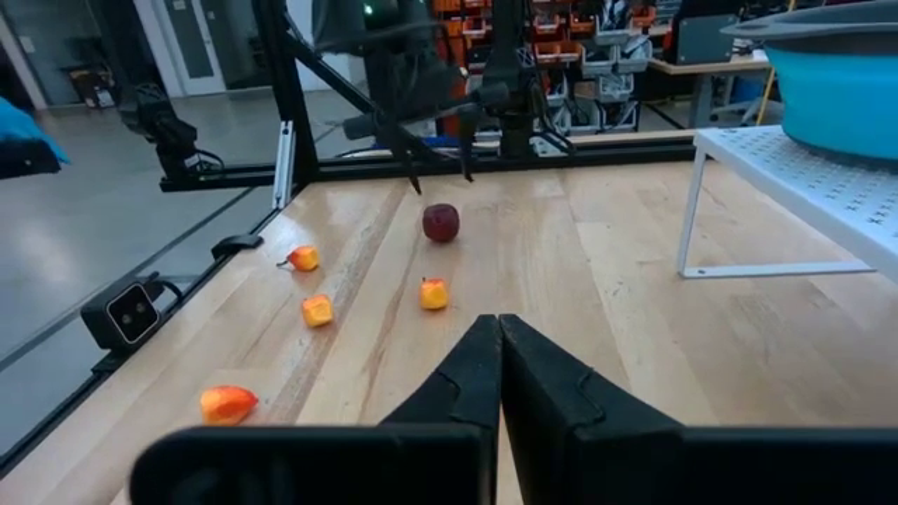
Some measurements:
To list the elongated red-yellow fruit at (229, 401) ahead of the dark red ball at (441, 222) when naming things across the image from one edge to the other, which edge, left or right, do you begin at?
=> left
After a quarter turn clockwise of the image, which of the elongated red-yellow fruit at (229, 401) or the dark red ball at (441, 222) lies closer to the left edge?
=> the elongated red-yellow fruit
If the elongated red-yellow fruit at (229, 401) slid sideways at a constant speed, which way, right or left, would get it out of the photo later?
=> right
